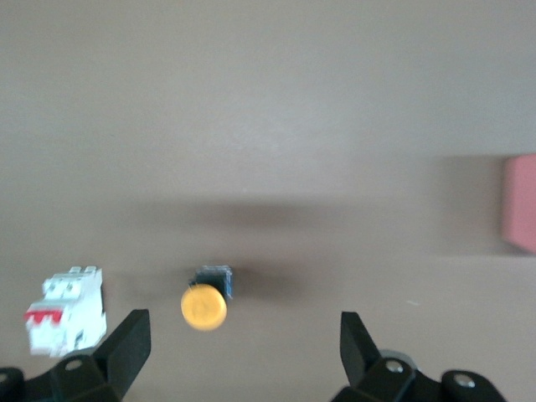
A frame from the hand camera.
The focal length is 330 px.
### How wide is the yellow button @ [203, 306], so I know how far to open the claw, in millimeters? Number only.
39

